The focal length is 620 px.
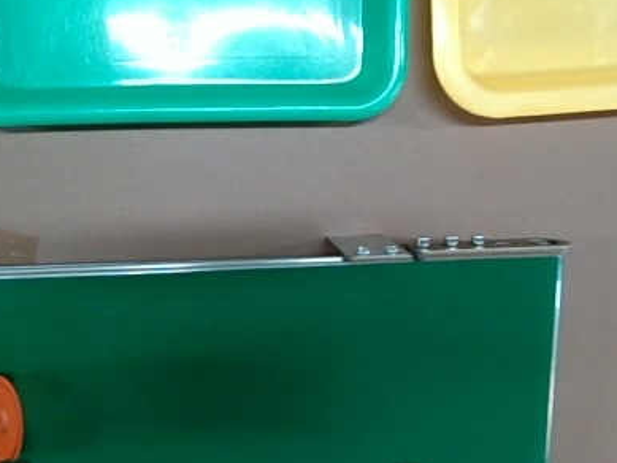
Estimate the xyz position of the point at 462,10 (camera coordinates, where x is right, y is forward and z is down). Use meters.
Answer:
(0.086, 0.361, -0.125)

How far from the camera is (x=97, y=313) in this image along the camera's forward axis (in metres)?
0.297

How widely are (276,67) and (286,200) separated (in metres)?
0.077

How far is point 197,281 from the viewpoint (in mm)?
300

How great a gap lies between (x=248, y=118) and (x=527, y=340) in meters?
0.189

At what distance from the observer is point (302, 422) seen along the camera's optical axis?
317 millimetres

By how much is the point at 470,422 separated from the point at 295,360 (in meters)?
0.100

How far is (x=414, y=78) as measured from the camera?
365 mm

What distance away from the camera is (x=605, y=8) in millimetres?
369

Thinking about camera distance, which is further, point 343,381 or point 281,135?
point 281,135

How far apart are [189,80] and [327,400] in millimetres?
194

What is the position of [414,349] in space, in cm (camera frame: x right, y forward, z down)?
(5.4, 31.8, 6.1)

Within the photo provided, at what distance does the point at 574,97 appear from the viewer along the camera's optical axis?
35.2 centimetres

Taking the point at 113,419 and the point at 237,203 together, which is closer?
the point at 113,419

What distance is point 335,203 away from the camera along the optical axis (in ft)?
1.219

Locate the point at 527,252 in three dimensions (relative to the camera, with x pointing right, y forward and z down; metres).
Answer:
(0.110, 0.319, 0.011)

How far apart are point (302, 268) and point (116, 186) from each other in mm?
131

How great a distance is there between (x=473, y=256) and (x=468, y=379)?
0.066m

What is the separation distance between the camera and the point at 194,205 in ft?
1.196

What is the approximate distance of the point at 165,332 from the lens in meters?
0.302

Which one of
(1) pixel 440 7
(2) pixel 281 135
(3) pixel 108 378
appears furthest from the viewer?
(2) pixel 281 135

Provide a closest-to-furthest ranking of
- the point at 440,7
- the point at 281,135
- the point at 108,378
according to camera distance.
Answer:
1. the point at 108,378
2. the point at 440,7
3. the point at 281,135
